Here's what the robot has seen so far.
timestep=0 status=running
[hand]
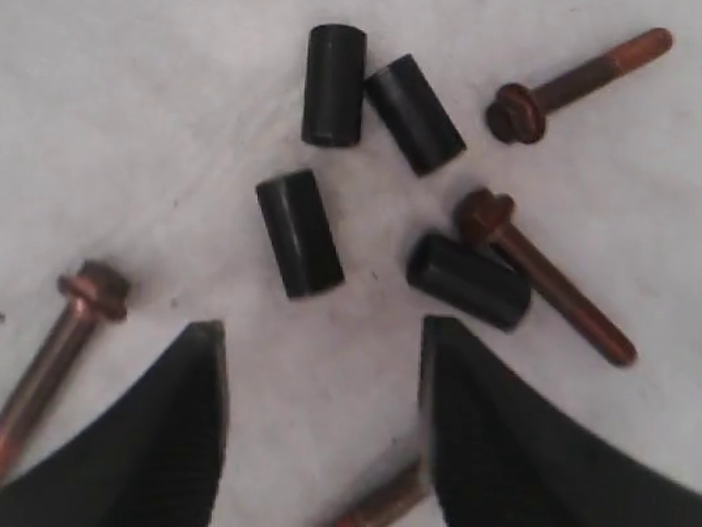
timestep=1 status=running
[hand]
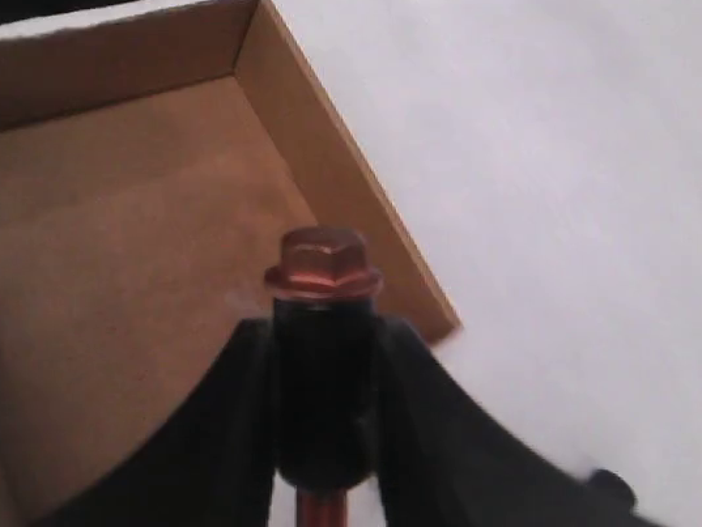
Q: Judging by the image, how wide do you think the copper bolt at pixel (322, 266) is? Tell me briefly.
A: I'd put it at 16 mm.
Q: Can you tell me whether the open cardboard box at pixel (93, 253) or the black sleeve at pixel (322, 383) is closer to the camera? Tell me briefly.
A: The black sleeve is nearer.
